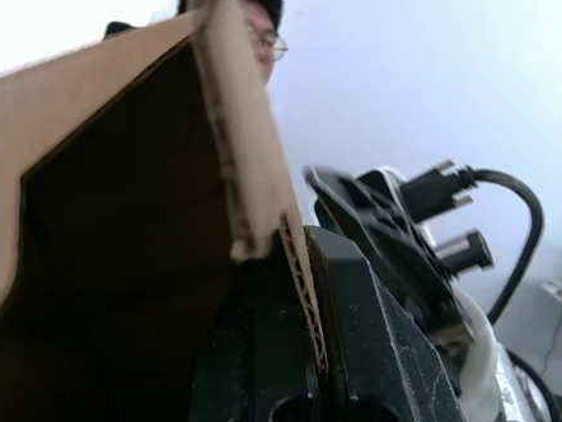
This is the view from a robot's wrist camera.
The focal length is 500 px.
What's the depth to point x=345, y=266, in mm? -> It's about 74 mm away.
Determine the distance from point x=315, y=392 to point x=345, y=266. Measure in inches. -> It comes to 0.8 in.
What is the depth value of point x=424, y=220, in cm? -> Looks like 21.2 cm.
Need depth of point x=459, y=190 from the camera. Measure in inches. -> It's roughly 8.2 in from the lens.
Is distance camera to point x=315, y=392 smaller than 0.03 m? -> no
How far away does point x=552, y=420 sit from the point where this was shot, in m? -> I'd estimate 0.264 m.
